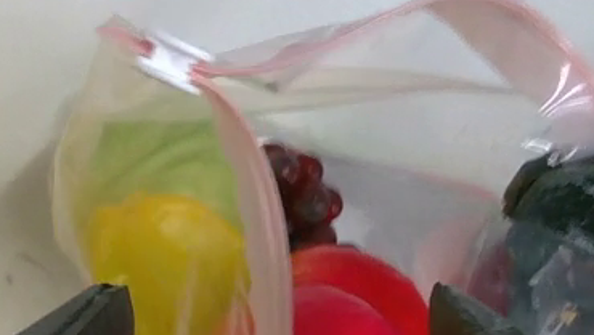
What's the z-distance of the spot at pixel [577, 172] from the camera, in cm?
16.4
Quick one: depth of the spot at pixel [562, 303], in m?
0.192
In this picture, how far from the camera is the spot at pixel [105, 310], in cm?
12.4
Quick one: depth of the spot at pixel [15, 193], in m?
0.419
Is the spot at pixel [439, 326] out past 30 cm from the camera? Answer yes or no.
no
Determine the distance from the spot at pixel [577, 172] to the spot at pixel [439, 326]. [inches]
2.2
